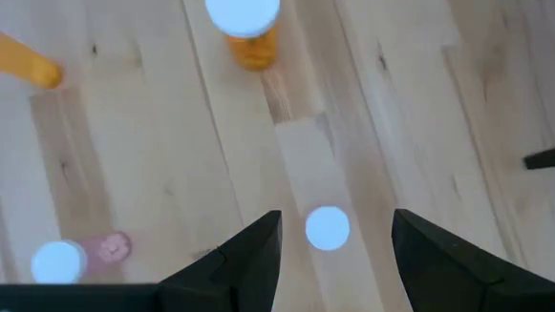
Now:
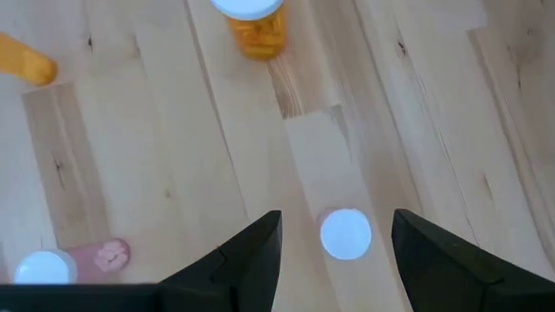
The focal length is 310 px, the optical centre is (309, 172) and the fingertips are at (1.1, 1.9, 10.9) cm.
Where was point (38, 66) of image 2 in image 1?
[45, 71]
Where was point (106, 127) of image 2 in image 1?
[109, 129]
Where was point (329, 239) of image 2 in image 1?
[313, 233]
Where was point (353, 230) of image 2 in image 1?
[334, 225]
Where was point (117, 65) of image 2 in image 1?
[120, 72]
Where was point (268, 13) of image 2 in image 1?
[263, 32]
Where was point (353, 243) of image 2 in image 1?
[334, 236]
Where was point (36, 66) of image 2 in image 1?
[43, 71]
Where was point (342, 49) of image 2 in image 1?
[328, 61]
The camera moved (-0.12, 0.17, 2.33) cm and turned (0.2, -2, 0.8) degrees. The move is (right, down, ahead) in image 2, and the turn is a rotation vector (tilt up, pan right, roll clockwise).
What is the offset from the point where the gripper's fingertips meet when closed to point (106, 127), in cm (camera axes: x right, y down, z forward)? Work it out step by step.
Same point in image 1: (109, 129)
Lens distortion: small
Without the rotation = (109, 129) rotated by (-0.2, 2, -0.8) degrees = (124, 134)
Disparity in x = 124 - 106 = 18 px
Pixels from centre = 124 - 309 = -185 px
Depth = (focal length × move right - pixels from centre × move ahead) / disparity = (310 × (-0.12) - (-185) × 2.33) / 18 = (-37.2 - (-431.05)) / 18 = 393.85 / 18 = 21.9 cm
Right of the camera ≈ -14.5 cm
Down from the camera ≈ -3.2 cm
From the fingertips = (right, down, depth) - fingertips = (-14.5, -3.2, 21.9) - (1.1, 1.9, 10.9) = (-15.6, -5.1, 11.0) cm
Between the fingers? no
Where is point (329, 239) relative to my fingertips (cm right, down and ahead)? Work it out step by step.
Same point in image 1: (313, 233)
Lens distortion: small
Without the rotation = (313, 233) rotated by (-0.2, 2, -0.8) degrees = (325, 234)
Disparity in y = 234 - 239 = -5 px, too small to triangulate
Estimated depth ≈ 16.0 cm
Right of the camera = (x - centre x) × depth / focal length = (329 - 309) × 16.0 / 310 = 1.0 cm
Down from the camera = (y - centre y) × depth / focal length = (239 - 172) × 16.0 / 310 = 3.5 cm
From the fingertips = (right, down, depth) - fingertips = (1.0, 3.5, 16.0) - (1.1, 1.9, 10.9) = (-0.1, 1.6, 5.1) cm
Between the fingers? no
